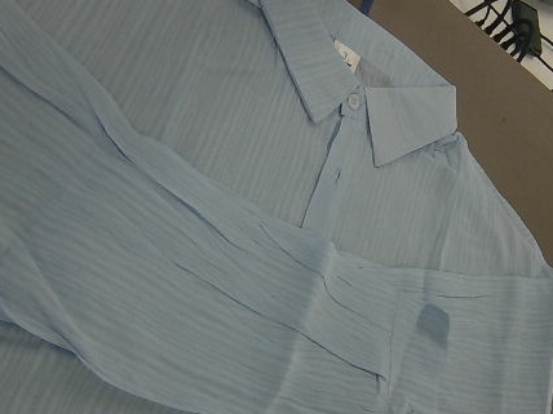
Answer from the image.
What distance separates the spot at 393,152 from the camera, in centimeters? 48 centimeters from the camera.
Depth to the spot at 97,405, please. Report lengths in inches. I'd say 12 inches.
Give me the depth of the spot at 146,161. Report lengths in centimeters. Around 36 centimeters.
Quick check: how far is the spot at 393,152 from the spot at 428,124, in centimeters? The distance is about 5 centimeters.
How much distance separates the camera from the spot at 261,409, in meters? About 0.36 meters.
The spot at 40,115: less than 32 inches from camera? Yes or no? Yes
